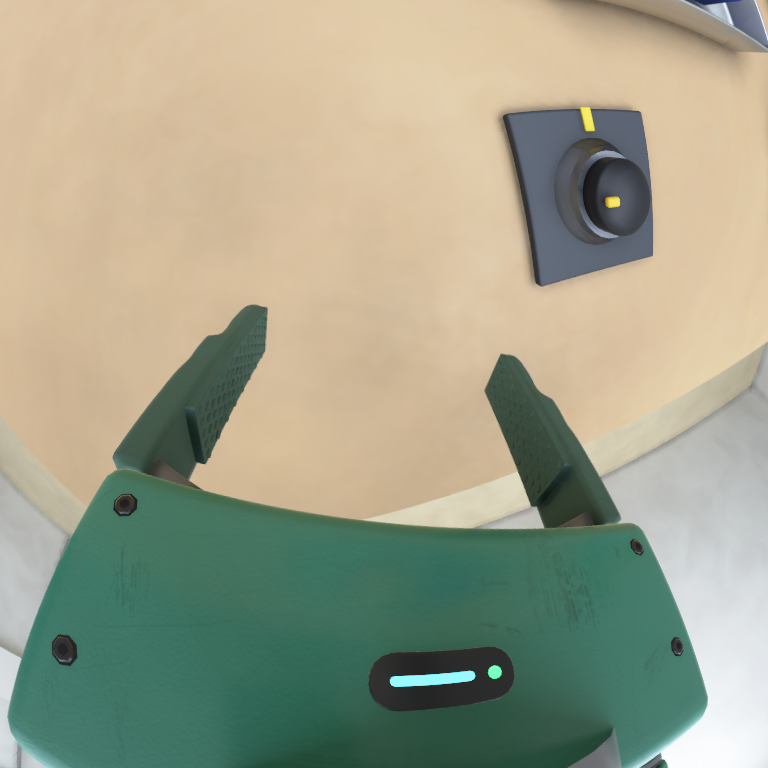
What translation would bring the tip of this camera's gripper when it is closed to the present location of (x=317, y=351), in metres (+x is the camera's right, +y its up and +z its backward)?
(-0.043, 0.006, -0.065)

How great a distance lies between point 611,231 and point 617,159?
43 millimetres

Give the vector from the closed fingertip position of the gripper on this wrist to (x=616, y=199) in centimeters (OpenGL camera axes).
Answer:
(12.3, 8.3, 1.9)

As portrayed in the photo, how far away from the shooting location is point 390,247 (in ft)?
0.581

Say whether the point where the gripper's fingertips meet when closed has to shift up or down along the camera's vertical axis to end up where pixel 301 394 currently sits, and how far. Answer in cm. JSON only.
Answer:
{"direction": "down", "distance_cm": 2.2}

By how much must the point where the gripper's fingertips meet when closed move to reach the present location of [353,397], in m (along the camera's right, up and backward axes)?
(-0.022, -0.024, -0.089)

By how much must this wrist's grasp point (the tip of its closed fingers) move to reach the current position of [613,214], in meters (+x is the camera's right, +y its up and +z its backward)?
(0.125, 0.078, 0.010)

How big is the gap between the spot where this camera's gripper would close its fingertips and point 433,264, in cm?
7.4

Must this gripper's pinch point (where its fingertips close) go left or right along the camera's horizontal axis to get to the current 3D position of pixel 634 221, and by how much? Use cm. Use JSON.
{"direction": "right", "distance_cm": 14.3}

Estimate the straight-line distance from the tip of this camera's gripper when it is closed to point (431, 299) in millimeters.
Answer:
71

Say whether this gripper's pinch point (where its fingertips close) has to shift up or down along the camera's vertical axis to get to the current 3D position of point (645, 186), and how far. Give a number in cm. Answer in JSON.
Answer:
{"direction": "up", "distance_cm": 9.7}

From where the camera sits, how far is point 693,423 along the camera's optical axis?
1701 millimetres

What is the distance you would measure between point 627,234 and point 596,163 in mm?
45

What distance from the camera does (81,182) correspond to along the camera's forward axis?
0.386 ft

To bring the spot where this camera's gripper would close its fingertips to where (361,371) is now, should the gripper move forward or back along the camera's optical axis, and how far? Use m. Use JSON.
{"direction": "forward", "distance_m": 0.077}

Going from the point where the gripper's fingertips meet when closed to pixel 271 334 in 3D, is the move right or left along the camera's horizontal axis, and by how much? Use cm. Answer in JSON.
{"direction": "left", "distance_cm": 7.1}

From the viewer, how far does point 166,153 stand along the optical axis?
12.5 centimetres

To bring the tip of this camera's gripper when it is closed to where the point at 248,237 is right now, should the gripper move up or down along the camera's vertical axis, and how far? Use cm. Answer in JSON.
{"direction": "up", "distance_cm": 6.7}

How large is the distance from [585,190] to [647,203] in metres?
0.041

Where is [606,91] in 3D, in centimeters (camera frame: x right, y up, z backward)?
(14.2, 18.6, -11.8)
